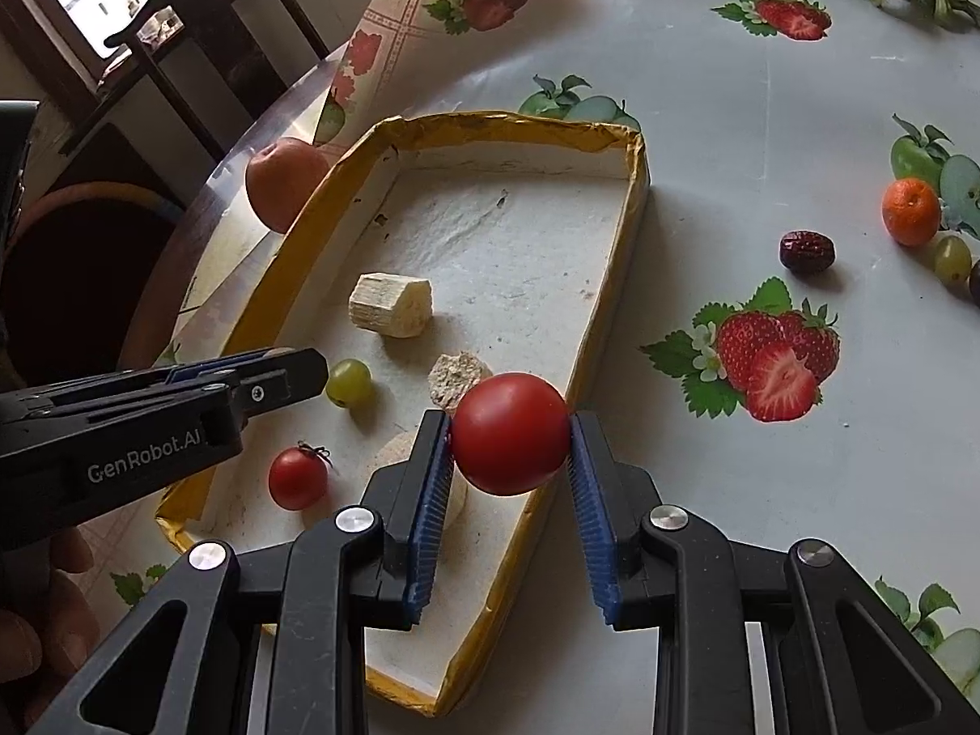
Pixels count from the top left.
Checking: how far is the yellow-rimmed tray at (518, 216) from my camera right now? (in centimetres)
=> 29.2 cm.
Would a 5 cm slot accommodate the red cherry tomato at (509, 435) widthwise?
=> Yes.
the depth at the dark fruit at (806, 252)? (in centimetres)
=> 20.8 cm.
